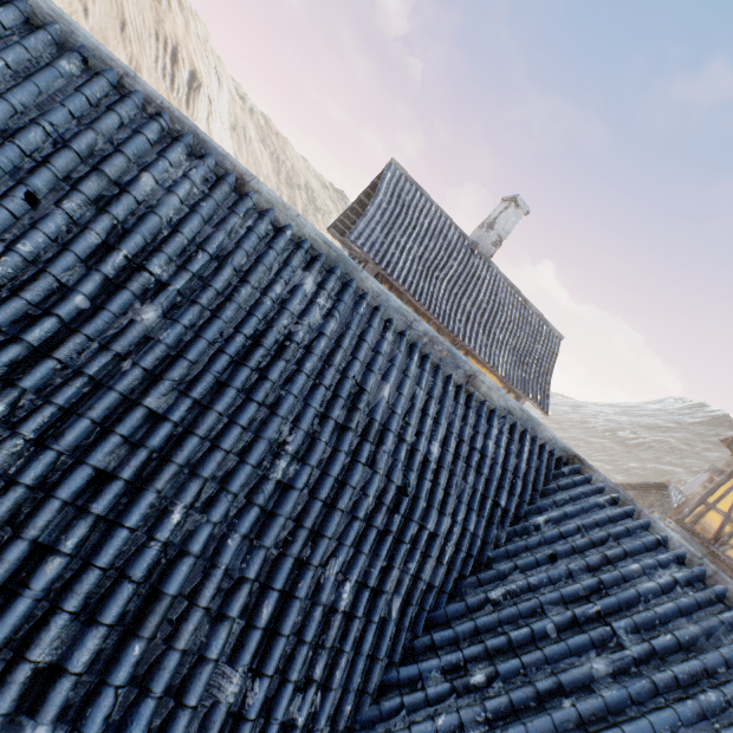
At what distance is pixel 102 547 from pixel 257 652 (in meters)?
1.22

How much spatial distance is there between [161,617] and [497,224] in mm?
14905

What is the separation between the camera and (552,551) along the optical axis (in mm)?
3764

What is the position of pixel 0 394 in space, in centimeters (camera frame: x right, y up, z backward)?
(-201, -15, -209)

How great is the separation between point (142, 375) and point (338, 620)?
228cm

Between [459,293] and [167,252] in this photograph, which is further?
[459,293]

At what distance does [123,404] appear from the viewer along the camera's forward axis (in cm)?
243

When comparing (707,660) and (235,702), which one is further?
(707,660)

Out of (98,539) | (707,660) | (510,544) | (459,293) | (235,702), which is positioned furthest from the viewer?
(459,293)

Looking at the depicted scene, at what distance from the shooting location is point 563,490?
4.49 meters

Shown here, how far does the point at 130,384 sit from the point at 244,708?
2165mm

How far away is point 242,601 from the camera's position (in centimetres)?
255

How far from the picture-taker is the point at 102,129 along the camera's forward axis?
8.32 feet

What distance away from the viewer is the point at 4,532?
6.55 ft

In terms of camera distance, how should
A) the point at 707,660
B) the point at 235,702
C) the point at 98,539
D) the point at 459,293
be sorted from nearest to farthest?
the point at 98,539 → the point at 235,702 → the point at 707,660 → the point at 459,293

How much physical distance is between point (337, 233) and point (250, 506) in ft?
45.4

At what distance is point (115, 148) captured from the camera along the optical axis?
2.59m

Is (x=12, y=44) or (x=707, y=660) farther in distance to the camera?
(x=707, y=660)

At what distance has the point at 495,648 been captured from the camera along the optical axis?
313 centimetres

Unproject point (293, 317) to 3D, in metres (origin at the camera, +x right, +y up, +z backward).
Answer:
(-0.60, 0.41, -3.13)

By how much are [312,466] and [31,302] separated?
6.82 ft

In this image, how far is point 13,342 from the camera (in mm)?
2145

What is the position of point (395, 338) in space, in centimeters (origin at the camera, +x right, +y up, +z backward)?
(29, 28, -373)
